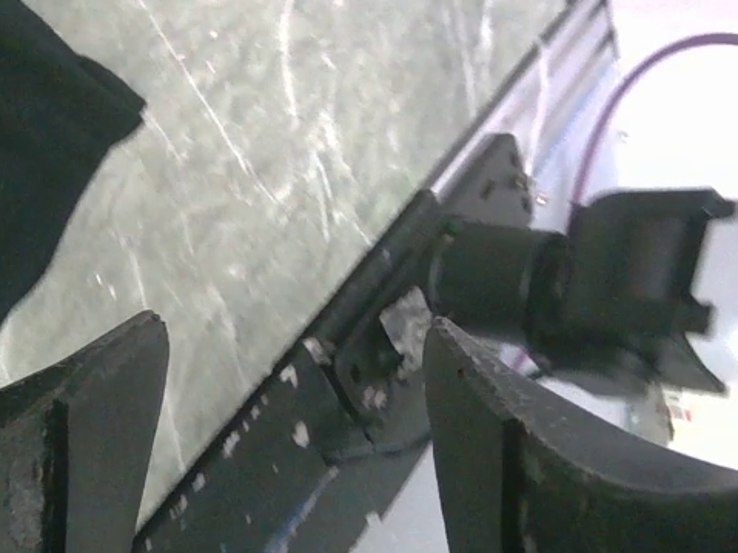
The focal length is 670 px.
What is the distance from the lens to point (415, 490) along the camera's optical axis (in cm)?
39.5

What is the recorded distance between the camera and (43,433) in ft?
0.269

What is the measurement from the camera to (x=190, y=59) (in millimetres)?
238

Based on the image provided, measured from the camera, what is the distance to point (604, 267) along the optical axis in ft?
0.951

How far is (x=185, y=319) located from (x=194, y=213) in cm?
4.1

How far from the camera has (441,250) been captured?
357 millimetres

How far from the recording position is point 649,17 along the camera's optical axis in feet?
1.682

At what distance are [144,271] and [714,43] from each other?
1.508 feet

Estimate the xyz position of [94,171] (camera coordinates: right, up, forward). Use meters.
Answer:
(-0.091, 0.035, 0.213)

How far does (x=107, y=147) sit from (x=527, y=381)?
0.550 ft

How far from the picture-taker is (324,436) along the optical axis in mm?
325

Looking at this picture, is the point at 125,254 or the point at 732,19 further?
the point at 732,19

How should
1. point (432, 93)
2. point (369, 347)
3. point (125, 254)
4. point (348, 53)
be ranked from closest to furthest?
point (125, 254)
point (348, 53)
point (369, 347)
point (432, 93)

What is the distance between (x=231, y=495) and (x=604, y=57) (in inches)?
17.38

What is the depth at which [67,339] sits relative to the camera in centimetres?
21.6

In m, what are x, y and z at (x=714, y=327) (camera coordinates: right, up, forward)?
(0.127, -0.019, 0.256)

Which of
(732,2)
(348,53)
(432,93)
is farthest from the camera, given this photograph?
(732,2)

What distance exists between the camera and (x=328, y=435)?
328 millimetres

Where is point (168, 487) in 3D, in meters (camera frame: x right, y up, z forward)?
(-0.078, -0.082, 0.258)

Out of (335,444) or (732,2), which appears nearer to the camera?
(335,444)

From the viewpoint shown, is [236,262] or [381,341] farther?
[381,341]

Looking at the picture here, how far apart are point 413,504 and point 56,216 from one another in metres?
0.273

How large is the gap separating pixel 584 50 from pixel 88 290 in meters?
0.420
